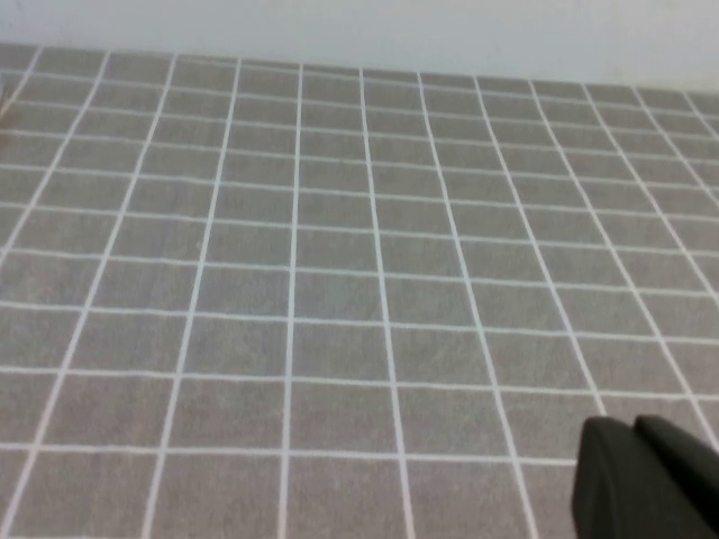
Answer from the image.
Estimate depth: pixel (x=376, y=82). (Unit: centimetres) 55.6 centimetres
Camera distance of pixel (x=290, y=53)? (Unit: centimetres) 55.4 centimetres
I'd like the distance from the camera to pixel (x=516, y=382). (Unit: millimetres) 331 millimetres
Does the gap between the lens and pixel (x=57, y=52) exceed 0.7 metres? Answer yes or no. no
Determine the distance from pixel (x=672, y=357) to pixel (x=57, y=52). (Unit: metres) 0.478 metres
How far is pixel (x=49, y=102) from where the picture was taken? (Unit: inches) 18.5 inches
